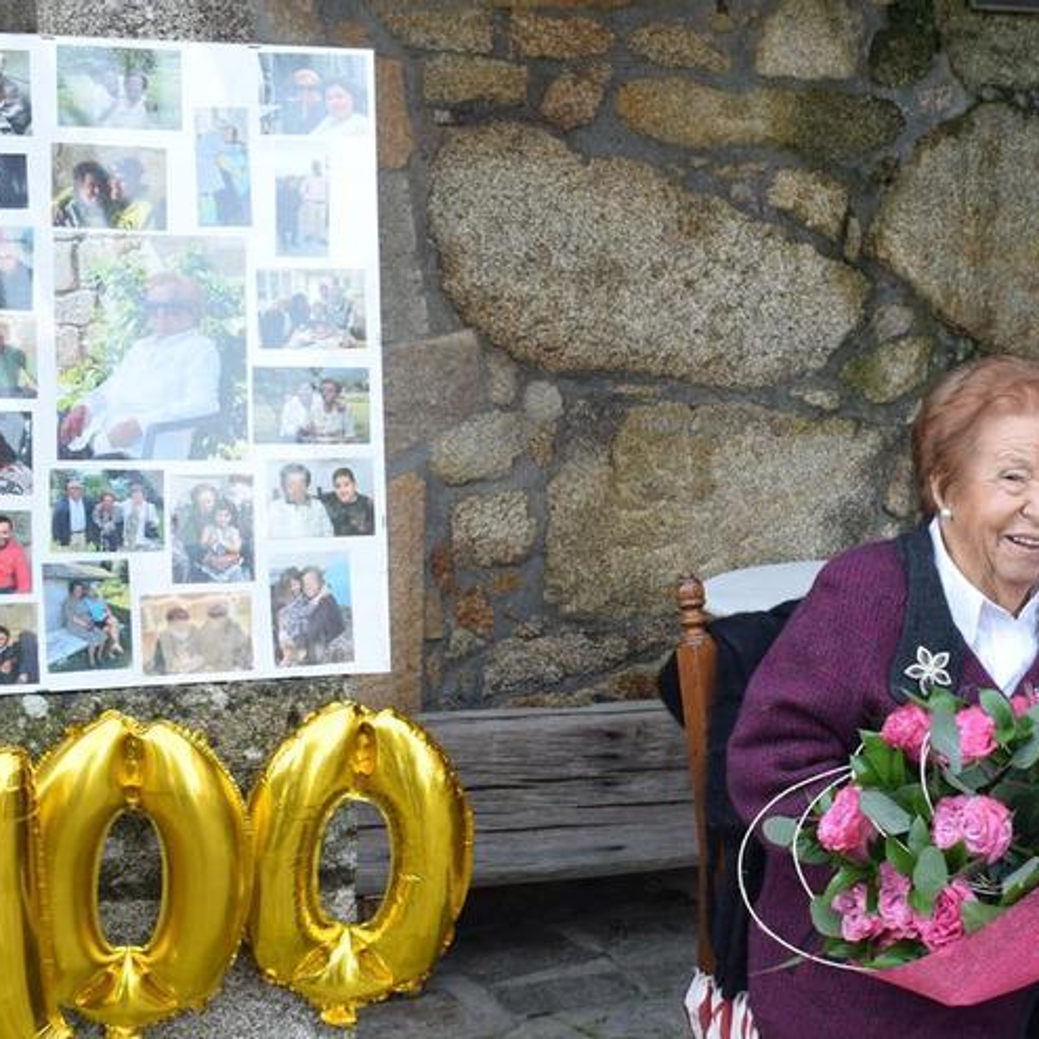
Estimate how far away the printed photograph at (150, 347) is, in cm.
222.3
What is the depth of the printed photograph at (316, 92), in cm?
223.2
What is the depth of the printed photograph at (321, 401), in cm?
228.3
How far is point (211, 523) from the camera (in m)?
2.271
